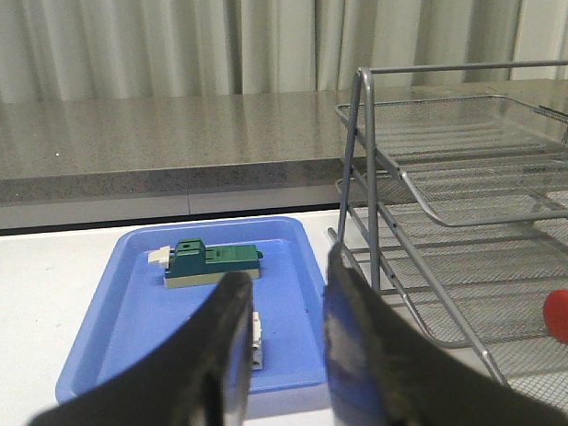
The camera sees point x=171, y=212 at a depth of 29 in.
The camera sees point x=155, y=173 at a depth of 28 in.
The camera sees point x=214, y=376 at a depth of 3 in.
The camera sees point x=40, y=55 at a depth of 45 in.
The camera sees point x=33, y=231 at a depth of 29 in.
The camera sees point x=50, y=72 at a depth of 45 in.
